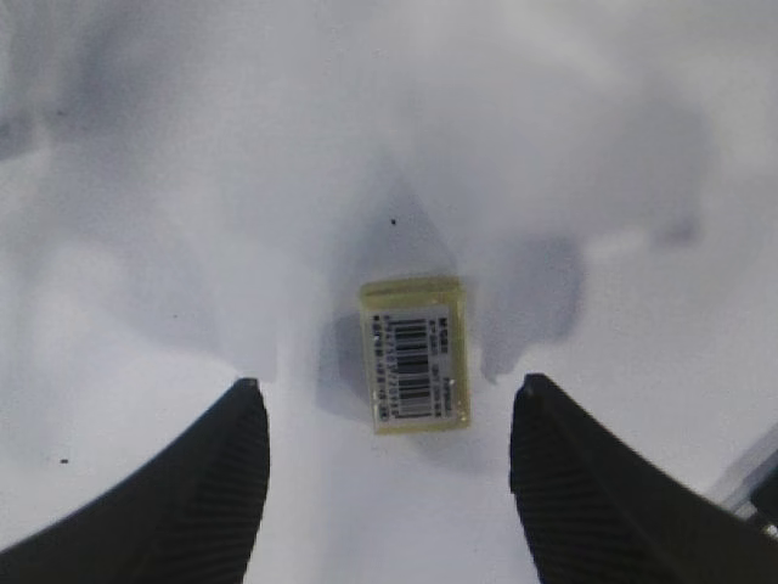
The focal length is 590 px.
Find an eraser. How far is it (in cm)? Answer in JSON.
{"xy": [413, 352], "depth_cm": 12.6}
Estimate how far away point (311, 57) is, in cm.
12.5
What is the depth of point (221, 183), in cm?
13.1
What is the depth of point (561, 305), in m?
0.136
